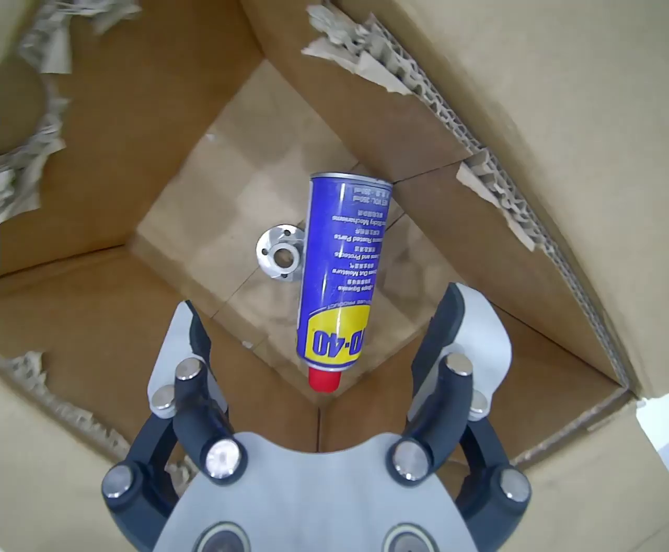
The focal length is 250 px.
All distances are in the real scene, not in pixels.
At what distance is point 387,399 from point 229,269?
201mm

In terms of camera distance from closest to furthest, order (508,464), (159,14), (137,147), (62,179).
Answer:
(508,464)
(159,14)
(62,179)
(137,147)

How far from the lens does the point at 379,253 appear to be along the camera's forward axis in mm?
209

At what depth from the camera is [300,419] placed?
267mm

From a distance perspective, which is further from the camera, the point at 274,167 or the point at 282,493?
the point at 274,167

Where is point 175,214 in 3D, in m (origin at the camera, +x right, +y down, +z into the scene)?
(-0.155, -0.056, 0.248)

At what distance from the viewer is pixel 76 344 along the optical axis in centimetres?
16.0

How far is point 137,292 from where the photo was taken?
9.05 inches

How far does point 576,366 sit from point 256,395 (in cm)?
25.2

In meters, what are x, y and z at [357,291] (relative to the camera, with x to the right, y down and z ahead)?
(0.020, 0.017, 0.205)

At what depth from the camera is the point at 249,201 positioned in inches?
9.58

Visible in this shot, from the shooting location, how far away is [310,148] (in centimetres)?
22.8

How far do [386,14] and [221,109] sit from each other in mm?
194

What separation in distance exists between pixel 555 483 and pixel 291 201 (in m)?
0.268

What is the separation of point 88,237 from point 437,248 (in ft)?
0.999

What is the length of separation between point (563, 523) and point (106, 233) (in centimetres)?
38.8

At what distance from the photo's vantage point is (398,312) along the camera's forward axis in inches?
10.77

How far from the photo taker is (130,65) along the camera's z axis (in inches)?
4.52

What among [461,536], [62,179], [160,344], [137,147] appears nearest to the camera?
[461,536]

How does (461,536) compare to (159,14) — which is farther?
(159,14)

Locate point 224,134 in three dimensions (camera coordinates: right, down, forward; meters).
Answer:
(-0.097, -0.124, 0.225)

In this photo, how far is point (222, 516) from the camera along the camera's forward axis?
0.047m

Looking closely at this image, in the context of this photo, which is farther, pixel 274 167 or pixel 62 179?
pixel 274 167
